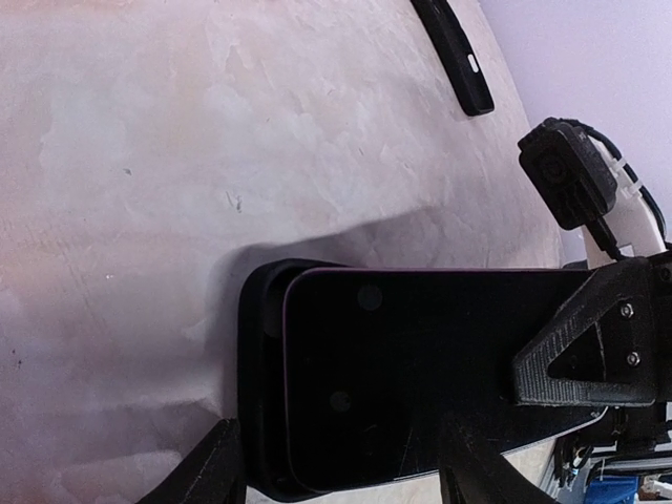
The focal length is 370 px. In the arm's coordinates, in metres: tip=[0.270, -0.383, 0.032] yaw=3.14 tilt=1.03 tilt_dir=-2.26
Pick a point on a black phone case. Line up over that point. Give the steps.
Black phone case: pixel (256, 399)
Going straight down, the gripper lands at: (326, 433)
Error right in the image ≈ -0.017 m
Error up in the image ≈ 0.010 m
Image right, in the arm's axes = (cos(yaw), sin(yaw)) = (cos(3.14), sin(3.14)) = (-1.000, 0.002)
Image up, in the arm's axes = (-sin(yaw), cos(yaw)) = (-0.002, -1.000)
Move = error right * image right + error up * image up = -0.017 * (-1.000, 0.002) + 0.010 * (-0.002, -1.000) = (0.017, -0.010) m
Target = tip + move = (0.270, -0.383) + (0.017, -0.010) = (0.287, -0.393) m
Distance to move = sqrt(0.017^2 + (-0.010)^2) = 0.01972 m
Lined up before moving (within 0.02 m)? 0.01972 < 0.02, so yes
